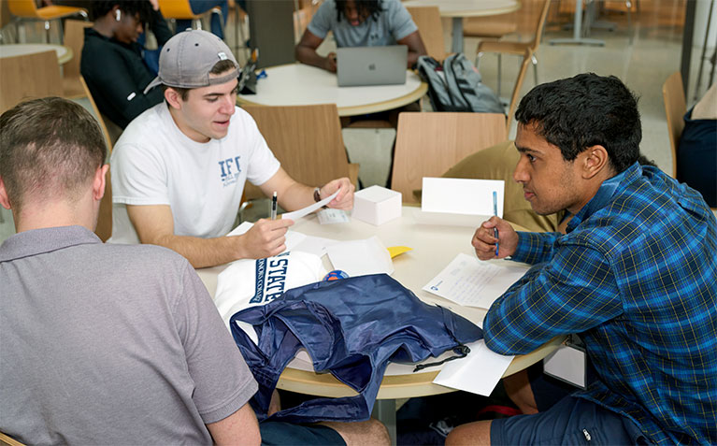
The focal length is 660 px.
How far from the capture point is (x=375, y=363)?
1399 mm

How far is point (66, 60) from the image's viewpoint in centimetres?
466

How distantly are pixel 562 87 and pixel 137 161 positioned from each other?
1.32 metres

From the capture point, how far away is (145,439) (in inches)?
47.6

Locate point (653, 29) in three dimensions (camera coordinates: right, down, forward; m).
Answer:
(4.04, -2.64, 9.07)

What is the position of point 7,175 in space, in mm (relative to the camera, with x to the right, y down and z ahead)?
(-643, -87, 1215)

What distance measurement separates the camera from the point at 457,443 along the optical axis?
1754 millimetres

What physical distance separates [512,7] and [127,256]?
19.3ft

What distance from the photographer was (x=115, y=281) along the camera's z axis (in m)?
1.14

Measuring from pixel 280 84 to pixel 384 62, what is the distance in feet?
2.14

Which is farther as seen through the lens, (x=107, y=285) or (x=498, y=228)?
(x=498, y=228)

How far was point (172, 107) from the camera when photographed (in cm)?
224

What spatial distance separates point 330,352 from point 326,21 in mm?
3445

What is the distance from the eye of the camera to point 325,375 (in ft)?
4.92

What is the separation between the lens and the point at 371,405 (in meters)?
1.39

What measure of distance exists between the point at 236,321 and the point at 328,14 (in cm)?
332

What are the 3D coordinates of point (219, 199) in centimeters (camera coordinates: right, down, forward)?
(-50, -8, 240)

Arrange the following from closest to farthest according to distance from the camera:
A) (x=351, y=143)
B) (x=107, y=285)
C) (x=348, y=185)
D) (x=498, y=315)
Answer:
(x=107, y=285) < (x=498, y=315) < (x=348, y=185) < (x=351, y=143)

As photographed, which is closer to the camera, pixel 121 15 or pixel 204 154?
pixel 204 154

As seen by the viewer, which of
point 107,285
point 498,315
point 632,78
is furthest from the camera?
point 632,78

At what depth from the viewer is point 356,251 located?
6.47 ft

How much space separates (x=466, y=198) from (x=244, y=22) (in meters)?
8.15

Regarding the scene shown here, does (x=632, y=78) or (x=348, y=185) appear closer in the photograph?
(x=348, y=185)
